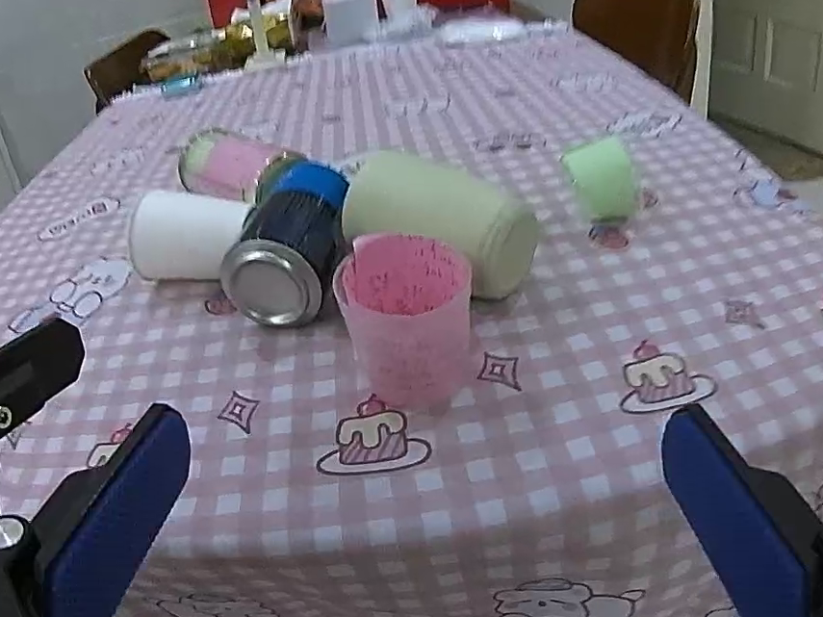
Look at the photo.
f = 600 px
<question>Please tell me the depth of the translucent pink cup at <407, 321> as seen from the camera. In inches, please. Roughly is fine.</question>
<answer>The camera is 10 in from the translucent pink cup at <407, 321>.</answer>
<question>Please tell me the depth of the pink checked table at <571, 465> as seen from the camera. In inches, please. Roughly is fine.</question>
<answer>The camera is 10 in from the pink checked table at <571, 465>.</answer>
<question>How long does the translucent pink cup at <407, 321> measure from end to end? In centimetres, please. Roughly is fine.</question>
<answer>About 9 cm, I think.</answer>
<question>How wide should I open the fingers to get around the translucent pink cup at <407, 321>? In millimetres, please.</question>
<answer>My estimate is 58 mm.</answer>
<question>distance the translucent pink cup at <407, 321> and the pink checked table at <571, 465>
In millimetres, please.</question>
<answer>I get 101 mm.</answer>
